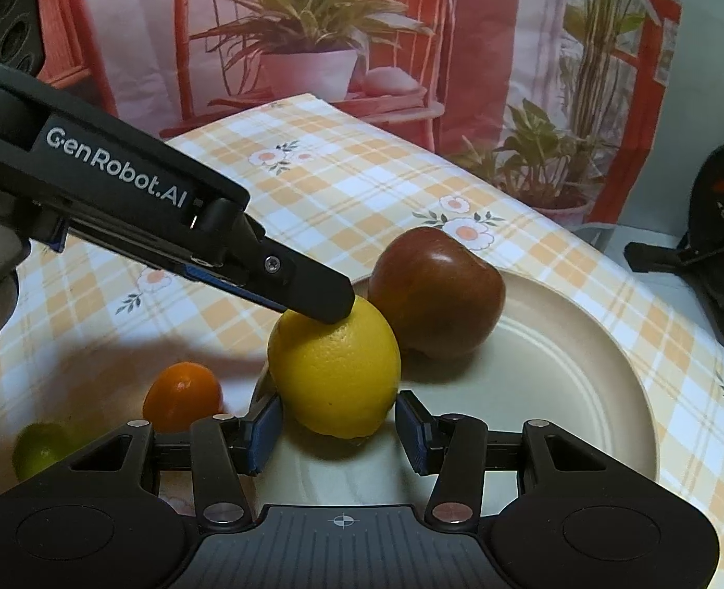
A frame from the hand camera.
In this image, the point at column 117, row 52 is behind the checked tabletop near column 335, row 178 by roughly 7.9 cm.
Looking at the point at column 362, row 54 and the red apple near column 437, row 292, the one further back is the point at column 362, row 54.
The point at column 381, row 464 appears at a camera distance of 16.3 cm.
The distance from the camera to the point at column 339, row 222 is 28.9 cm.
